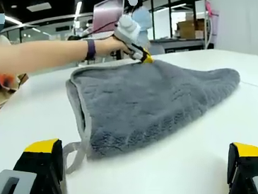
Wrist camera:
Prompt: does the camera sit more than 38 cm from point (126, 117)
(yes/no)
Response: No

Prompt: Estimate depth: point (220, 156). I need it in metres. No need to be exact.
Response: 0.12 m

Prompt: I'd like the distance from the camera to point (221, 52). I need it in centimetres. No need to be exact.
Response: 77 cm

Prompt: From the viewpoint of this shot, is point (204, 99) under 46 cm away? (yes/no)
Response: Yes

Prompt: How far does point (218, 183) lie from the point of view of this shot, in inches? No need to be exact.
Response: 4 in

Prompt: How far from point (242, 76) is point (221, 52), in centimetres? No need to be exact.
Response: 57 cm

